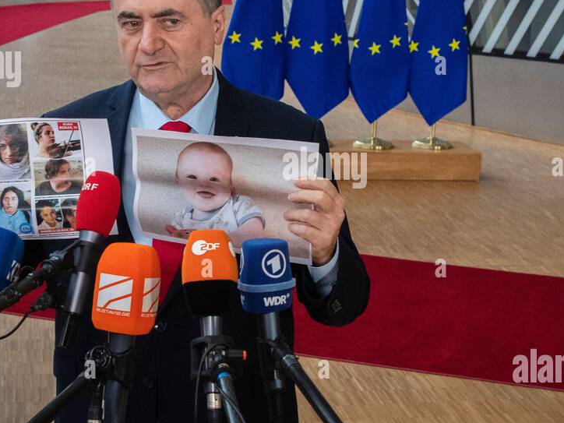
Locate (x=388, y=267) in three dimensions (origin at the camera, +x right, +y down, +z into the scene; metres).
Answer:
(0.74, 0.39, 6.73)

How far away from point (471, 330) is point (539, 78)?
705 centimetres

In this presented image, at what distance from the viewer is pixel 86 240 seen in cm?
157

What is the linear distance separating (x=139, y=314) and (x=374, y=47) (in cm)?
849

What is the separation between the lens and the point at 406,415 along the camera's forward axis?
458cm

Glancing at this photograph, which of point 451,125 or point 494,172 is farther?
point 451,125

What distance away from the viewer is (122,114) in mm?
2237

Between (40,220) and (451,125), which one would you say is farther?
(451,125)

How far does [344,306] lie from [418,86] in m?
8.08

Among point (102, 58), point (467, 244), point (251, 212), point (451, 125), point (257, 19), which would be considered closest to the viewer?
point (251, 212)

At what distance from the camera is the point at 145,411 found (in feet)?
6.88

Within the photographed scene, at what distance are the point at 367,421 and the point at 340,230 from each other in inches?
103

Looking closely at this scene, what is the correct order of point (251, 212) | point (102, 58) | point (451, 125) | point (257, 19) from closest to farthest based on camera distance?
point (251, 212) < point (257, 19) < point (451, 125) < point (102, 58)

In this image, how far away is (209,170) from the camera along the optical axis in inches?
69.9

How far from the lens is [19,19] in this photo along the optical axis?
23.5 m

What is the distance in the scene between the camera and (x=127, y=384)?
145cm

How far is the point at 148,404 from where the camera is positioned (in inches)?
82.5

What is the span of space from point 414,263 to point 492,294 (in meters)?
0.75

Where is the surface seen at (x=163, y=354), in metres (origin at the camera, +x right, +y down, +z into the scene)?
(-0.25, 0.30, 2.08)

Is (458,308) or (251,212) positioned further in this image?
(458,308)

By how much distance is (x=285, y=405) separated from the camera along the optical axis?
2032 millimetres

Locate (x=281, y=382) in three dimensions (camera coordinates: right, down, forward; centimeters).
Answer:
(0, 25, 141)

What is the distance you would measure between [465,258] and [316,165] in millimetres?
5458
